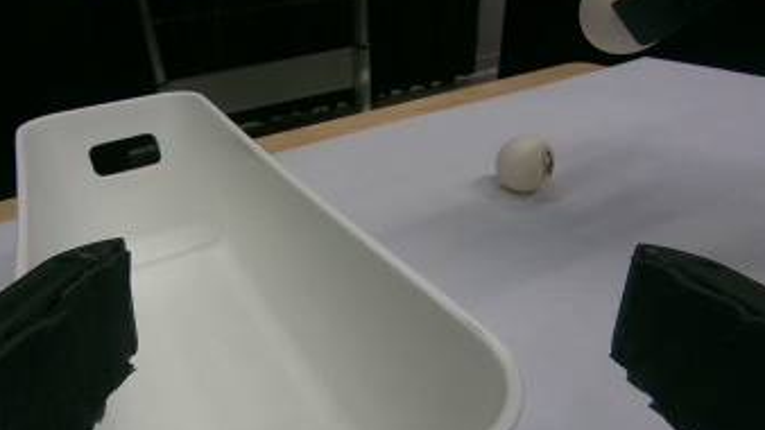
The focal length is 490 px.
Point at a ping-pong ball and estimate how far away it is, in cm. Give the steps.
Pixel: (526, 157)
Opposite edges: (525, 136), (525, 191)
Size in the image = 191 - 136 = 55 px
Actual size: about 3.8 cm
Distance from the camera = focal length * actual size / size in the image = 490 * 3.8 / 55 = 33.9 cm
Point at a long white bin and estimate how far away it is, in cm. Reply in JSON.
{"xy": [320, 394], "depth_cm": 21.1}
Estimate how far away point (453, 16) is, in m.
2.65
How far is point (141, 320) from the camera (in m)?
0.27
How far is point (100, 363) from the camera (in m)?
0.08
